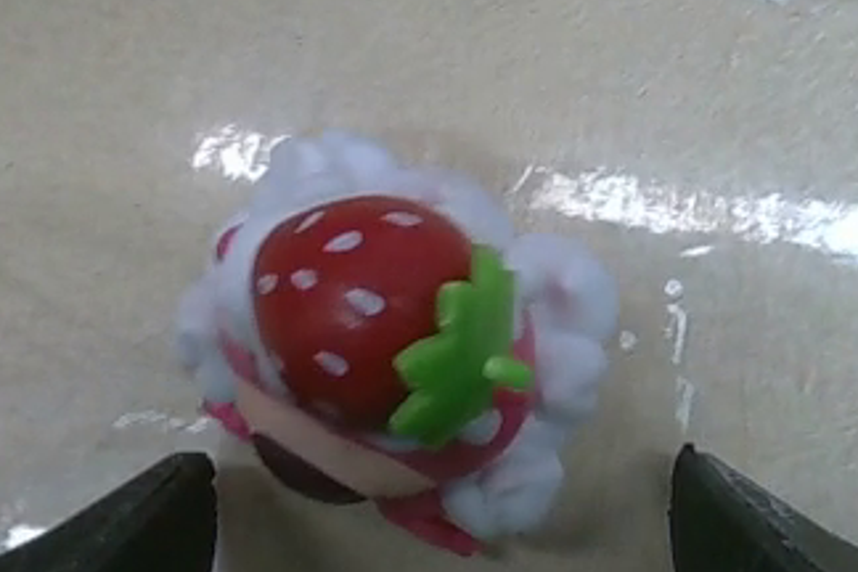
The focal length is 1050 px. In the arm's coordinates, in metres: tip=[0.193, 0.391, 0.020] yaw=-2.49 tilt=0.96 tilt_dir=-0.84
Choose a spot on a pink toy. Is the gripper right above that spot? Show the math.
Pink toy: pixel (403, 350)
Going straight down, the gripper lands at: (440, 480)
Gap right in the image: about 0.000 m
Gap up in the image: about 0.016 m
Image right, in the arm's axes = (cos(yaw), sin(yaw)) = (cos(-2.49), sin(-2.49)) = (-0.795, -0.606)
Image up, in the arm's axes = (-sin(yaw), cos(yaw)) = (0.606, -0.795)
Move = gap right * image right + gap up * image up = 0.000 * (-0.795, -0.606) + 0.016 * (0.606, -0.795) = (0.010, -0.013) m
Target = tip + move = (0.193, 0.391) + (0.010, -0.013) = (0.203, 0.378) m
Length of the move = sqrt(0.010^2 + (-0.013)^2) = 0.016 m
Lined up (within 0.02 m)? 0.016 < 0.02, so yes
